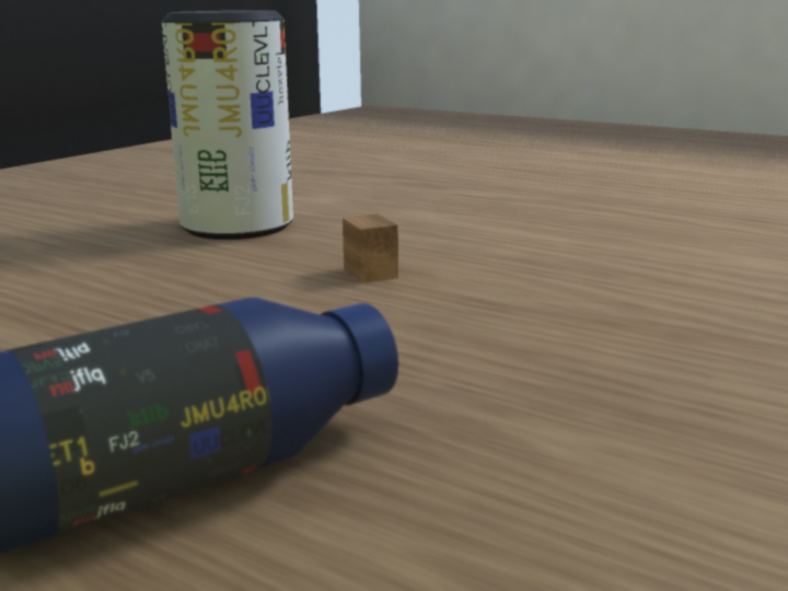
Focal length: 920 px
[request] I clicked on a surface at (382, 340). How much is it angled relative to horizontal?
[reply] 59°
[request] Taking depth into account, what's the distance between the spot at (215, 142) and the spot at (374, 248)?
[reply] 122 millimetres
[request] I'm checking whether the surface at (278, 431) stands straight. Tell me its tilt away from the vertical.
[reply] 13°
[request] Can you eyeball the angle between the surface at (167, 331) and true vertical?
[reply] 77°
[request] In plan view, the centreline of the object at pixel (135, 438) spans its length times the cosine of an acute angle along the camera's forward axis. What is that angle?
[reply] 54°
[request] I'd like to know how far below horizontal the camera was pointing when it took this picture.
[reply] 18°
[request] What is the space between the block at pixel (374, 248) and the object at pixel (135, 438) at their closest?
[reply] 133 millimetres
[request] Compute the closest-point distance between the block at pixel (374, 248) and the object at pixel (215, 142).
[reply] 78 millimetres
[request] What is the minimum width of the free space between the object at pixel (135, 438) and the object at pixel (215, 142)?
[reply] 224 millimetres
